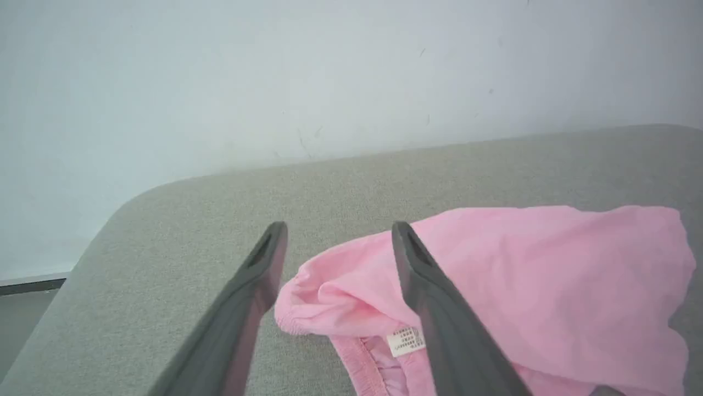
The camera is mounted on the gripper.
Need to know the nearer one: the spot at column 59, row 103 or the label seen at column 405, row 340. The label seen at column 405, row 340.
From the camera, how far is the pink fabric seen at column 538, row 264, in mm? Approx. 188 millimeters.
Guess how far the spot at column 173, row 247 is from the lens. I need it in mm. Approx. 304 millimeters.
what's the real distance the spot at column 537, row 103 to the label seen at column 405, row 340
I need it in mm. Approx. 617 millimeters.
Camera-to-spot at column 485, row 255 range, in mm? Approx. 196 millimeters.
depth of the spot at column 300, row 220
I need it in mm. Approx. 315 millimeters.
